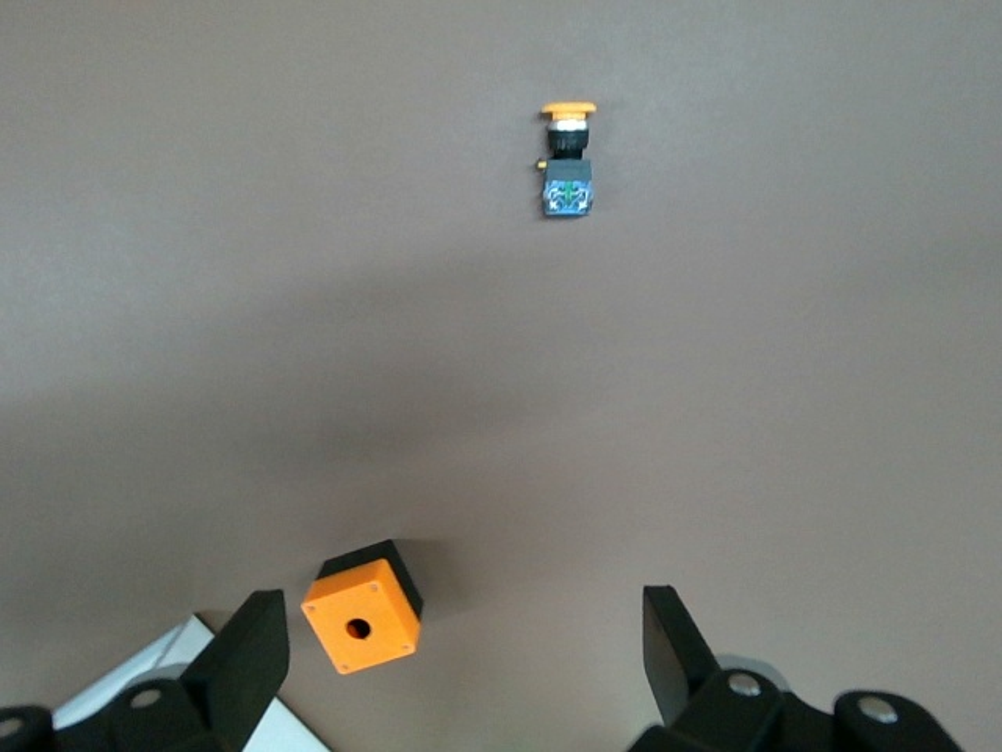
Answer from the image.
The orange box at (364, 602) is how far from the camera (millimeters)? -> Approximately 497 millimeters
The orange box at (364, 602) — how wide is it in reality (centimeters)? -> Approximately 9.4 centimeters
